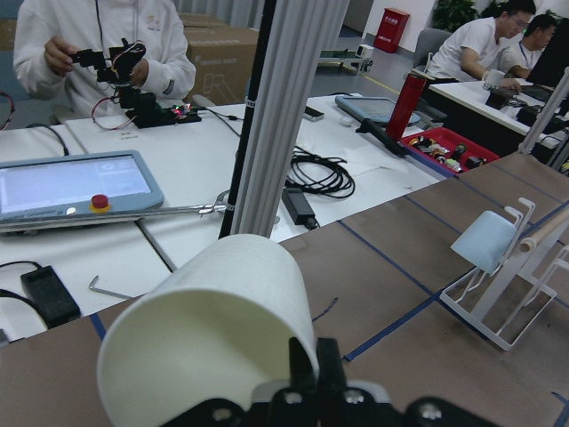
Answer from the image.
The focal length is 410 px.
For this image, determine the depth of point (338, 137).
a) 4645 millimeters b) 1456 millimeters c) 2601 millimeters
b) 1456 millimeters
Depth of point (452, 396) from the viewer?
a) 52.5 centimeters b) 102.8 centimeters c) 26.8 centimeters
a) 52.5 centimeters
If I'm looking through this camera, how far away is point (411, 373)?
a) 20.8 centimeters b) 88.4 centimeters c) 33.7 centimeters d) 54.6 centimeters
d) 54.6 centimeters
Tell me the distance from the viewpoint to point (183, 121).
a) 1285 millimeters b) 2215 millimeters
a) 1285 millimeters
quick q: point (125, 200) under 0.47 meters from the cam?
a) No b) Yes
a) No
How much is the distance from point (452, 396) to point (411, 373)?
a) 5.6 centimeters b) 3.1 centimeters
a) 5.6 centimeters
